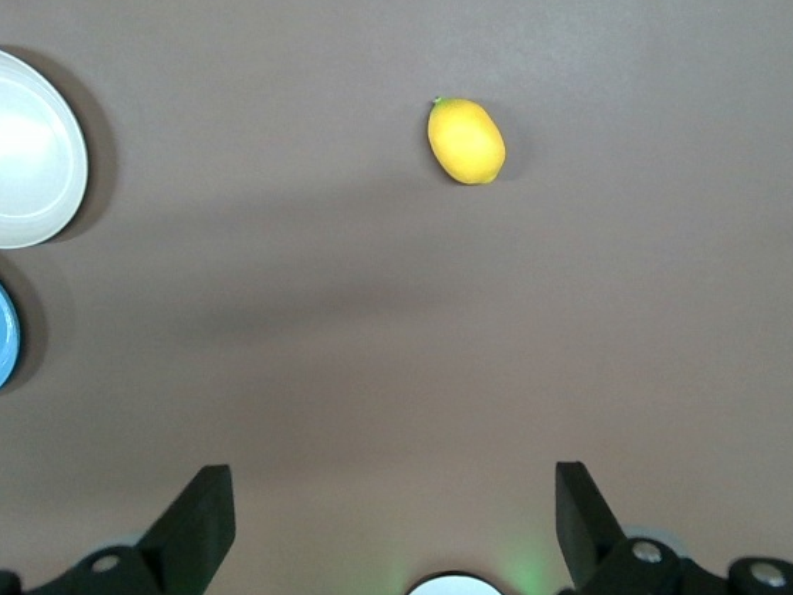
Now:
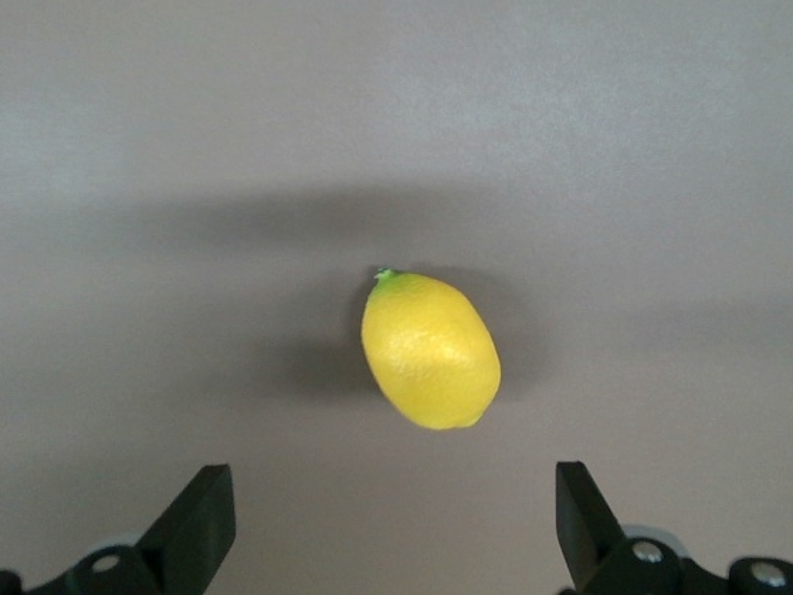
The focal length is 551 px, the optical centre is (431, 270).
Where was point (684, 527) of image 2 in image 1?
[619, 257]
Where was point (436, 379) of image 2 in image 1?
[472, 150]
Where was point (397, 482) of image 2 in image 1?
[448, 234]
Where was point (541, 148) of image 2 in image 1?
[526, 23]
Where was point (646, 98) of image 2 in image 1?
out of view
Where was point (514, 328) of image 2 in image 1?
[514, 134]
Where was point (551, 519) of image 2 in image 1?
[540, 254]
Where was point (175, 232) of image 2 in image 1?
[314, 84]
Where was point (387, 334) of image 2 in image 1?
[444, 128]
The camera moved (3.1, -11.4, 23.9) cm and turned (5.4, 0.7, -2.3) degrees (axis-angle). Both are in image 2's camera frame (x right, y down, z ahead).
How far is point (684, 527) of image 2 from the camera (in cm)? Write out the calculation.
In image 1: (619, 257)
Lens distortion: small
Without the rotation = (619, 257) rotated by (-5.4, -0.7, 2.3) degrees = (611, 316)
Shift in y = 316 - 527 = -211 px
Pixels from centre = 316 - 270 = 46 px
Depth = (focal length * move down - pixels from centre * move ahead) / shift = (551 * (-11.4) - 46 * 23.9) / (-211) = (-6281.4 - 1099.4) / (-211) = -7380.8 / (-211) = 35.0 cm
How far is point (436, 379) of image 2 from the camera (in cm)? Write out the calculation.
In image 1: (472, 150)
Lens distortion: small
Without the rotation = (472, 150) rotated by (-5.4, -0.7, 2.3) degrees = (468, 205)
Shift in y = 205 - 379 = -174 px
Pixels from centre = 205 - 270 = -65 px
Depth = (focal length * move down - pixels from centre * move ahead) / shift = (551 * (-11.4) - (-65) * 23.9) / (-174) = (-6281.4 - (-1553.5)) / (-174) = -4727.9 / (-174) = 27.2 cm
